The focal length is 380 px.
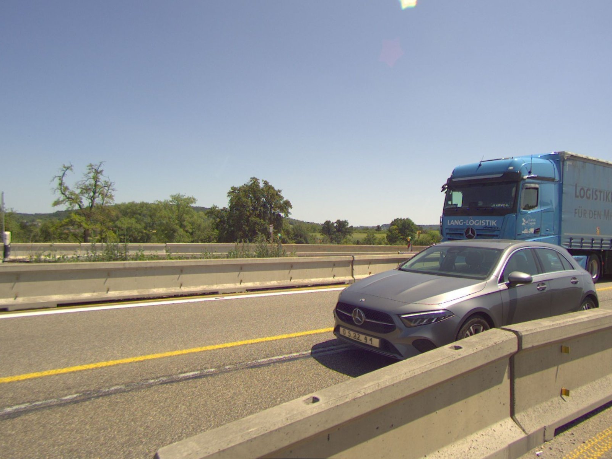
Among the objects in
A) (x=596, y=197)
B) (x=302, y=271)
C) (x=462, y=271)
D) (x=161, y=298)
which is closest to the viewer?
(x=462, y=271)

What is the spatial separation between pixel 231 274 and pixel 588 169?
39.7 ft

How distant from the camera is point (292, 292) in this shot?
29.7ft

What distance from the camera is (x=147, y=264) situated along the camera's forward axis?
803 centimetres

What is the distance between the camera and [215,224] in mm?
61342

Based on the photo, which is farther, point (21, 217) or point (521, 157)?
point (21, 217)

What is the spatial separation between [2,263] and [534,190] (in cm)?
1296

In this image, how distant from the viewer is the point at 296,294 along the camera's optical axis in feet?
28.5

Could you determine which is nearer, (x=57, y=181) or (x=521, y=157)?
(x=521, y=157)

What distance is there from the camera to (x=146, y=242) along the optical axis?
19666mm

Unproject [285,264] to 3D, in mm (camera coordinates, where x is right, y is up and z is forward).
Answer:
(-576, -903, 10151)

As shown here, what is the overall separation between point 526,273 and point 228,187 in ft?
202

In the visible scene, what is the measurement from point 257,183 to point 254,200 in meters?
2.55

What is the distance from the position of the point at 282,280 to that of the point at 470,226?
5953mm

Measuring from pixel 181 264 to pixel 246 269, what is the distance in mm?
1668

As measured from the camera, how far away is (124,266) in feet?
25.5

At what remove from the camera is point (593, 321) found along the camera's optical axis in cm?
341

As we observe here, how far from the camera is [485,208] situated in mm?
11041

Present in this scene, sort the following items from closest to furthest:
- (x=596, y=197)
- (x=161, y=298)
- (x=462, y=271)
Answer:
(x=462, y=271) → (x=161, y=298) → (x=596, y=197)

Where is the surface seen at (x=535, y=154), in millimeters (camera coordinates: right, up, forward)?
(6960, 2187, 11644)

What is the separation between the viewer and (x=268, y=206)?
59.4 m

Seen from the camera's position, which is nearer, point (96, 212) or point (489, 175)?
point (489, 175)

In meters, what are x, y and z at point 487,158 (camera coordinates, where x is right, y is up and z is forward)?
(5.72, 2.14, 12.04)
